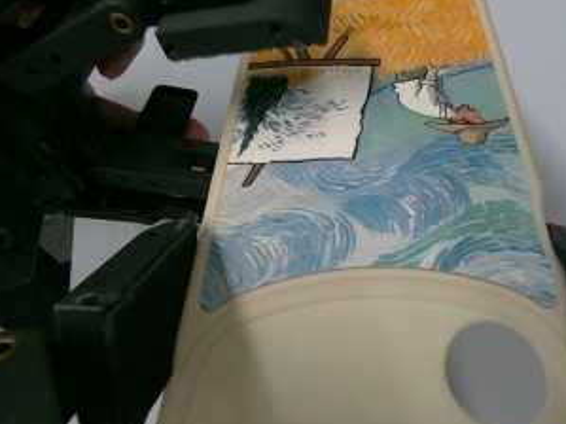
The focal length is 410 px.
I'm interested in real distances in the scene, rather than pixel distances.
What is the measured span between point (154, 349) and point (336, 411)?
0.033 metres

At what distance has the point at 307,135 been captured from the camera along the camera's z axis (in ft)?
0.330

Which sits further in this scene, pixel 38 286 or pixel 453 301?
pixel 38 286

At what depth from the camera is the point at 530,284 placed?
0.071m

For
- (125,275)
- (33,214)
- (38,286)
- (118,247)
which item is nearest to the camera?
(125,275)

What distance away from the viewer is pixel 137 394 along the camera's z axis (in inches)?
2.65

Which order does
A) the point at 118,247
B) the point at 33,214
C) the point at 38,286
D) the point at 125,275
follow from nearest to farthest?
1. the point at 125,275
2. the point at 33,214
3. the point at 118,247
4. the point at 38,286

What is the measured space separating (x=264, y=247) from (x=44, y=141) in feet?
0.304

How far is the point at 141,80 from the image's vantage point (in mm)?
339

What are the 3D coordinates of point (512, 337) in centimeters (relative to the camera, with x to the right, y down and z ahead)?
(4.0, 2.2, 6.8)

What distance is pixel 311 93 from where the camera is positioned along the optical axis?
10.9 centimetres

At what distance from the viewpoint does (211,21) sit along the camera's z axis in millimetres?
92

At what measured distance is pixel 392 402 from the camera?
6.8 centimetres

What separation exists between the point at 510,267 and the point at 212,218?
2.44 inches

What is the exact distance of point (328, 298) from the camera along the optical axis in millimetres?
79

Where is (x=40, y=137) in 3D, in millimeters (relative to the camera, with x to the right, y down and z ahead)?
(-76, -24, 137)

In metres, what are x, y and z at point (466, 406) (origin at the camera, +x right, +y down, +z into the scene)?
(0.030, 0.032, 0.065)

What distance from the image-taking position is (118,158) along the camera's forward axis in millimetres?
151

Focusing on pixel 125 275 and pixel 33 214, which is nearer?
pixel 125 275

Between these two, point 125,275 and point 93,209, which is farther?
point 93,209

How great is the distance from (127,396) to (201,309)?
2.2 cm

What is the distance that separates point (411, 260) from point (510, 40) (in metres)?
0.213
